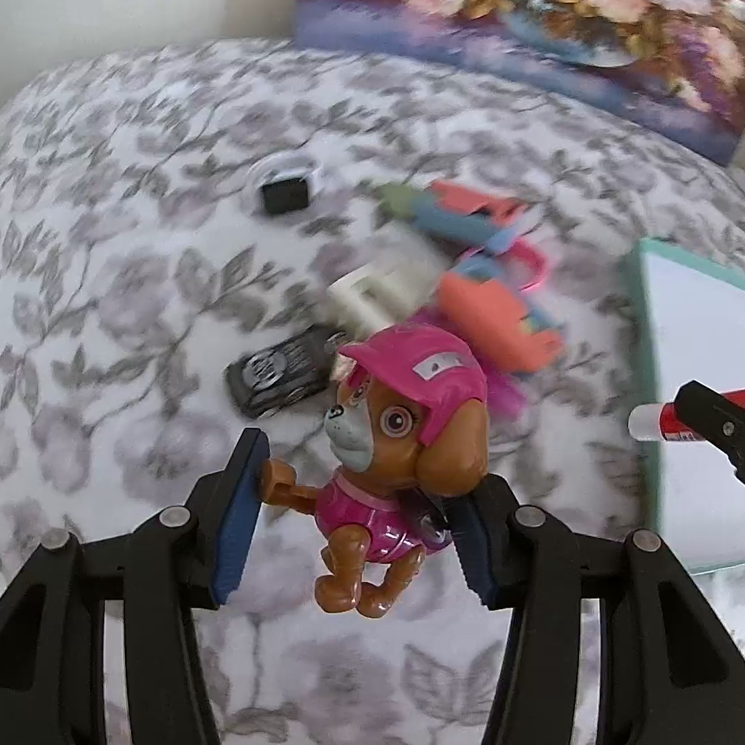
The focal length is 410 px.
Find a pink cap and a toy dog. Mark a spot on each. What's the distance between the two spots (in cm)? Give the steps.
Pink cap: at (421, 360), depth ≈ 8.8 cm
Toy dog: at (407, 424), depth ≈ 8.5 cm
Gap in the image plane ≈ 1.4 cm
Depth gap = 8.8 − 8.5 = 0.3 cm
Straight-line distance = √(gap in the image plane² + depth gap²) = √(1.4² + 0.3²) = 1.4 cm
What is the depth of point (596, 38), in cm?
30.7
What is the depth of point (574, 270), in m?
0.266
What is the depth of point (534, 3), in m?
0.302
